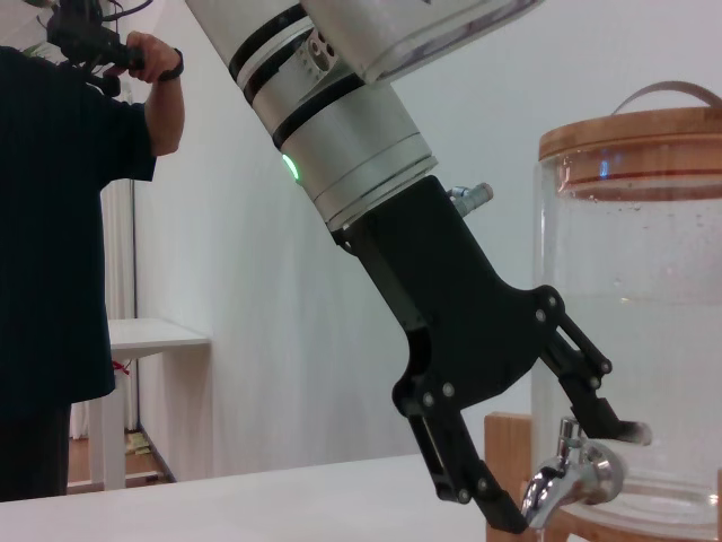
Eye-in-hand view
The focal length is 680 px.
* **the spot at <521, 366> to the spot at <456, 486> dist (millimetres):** 59
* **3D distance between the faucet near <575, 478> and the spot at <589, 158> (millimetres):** 172
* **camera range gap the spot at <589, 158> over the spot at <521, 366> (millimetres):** 74
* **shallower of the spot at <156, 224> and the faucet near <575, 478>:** faucet near <575, 478>
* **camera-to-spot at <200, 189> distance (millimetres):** 2098
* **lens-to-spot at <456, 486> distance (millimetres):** 293
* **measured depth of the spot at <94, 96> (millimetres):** 1156
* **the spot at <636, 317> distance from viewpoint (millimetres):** 367
